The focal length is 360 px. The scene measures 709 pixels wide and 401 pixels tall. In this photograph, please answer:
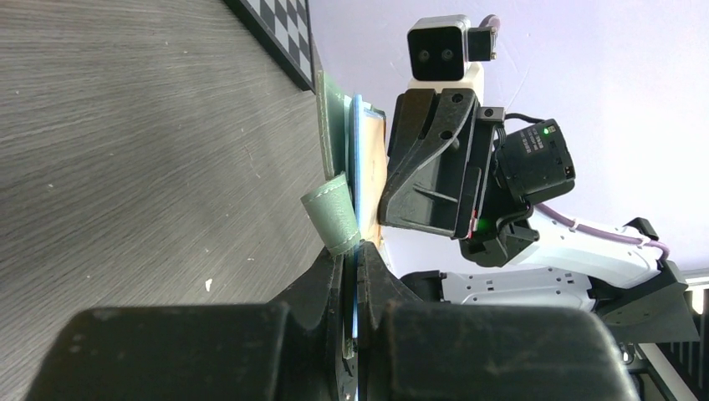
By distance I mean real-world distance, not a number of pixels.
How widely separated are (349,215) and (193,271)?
207 millimetres

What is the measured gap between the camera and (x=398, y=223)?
19.6 centimetres

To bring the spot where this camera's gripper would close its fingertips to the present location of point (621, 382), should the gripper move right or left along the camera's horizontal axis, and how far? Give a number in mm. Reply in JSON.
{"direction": "right", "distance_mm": 26}

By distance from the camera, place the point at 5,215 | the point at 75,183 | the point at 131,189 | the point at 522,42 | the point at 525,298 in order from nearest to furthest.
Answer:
the point at 5,215
the point at 75,183
the point at 131,189
the point at 525,298
the point at 522,42

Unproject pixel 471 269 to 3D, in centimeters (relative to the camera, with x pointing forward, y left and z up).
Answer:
(86.9, -28.1, -16.4)

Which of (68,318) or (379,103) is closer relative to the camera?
(68,318)

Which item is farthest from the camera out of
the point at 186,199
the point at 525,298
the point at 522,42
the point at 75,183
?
the point at 522,42

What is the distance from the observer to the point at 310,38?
1.962ft

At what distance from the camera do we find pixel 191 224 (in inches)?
11.16

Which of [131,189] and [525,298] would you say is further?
[525,298]

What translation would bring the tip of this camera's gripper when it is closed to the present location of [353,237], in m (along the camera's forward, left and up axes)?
(-0.033, -0.003, 0.007)

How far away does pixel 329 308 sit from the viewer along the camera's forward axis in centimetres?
8.5

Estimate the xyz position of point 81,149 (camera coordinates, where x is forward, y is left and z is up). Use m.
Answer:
(0.210, 0.161, 0.031)

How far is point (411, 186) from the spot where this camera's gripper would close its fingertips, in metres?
0.073

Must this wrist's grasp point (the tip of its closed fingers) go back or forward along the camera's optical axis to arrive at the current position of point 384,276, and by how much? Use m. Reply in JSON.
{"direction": "back", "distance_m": 0.049}

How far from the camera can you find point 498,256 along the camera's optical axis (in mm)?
357

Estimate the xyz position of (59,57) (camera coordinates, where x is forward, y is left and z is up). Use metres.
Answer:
(0.209, 0.172, 0.084)

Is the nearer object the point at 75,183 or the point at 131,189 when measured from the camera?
the point at 75,183

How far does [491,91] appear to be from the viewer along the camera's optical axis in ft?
2.285

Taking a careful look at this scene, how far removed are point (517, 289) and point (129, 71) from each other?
0.500 m

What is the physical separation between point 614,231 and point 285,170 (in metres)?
0.398

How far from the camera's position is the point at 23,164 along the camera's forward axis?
18.1 centimetres

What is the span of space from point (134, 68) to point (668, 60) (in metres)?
0.814

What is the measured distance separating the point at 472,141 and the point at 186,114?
0.764 feet

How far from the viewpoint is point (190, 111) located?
0.309 metres

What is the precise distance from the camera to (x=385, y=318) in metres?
0.040

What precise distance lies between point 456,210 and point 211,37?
0.978ft
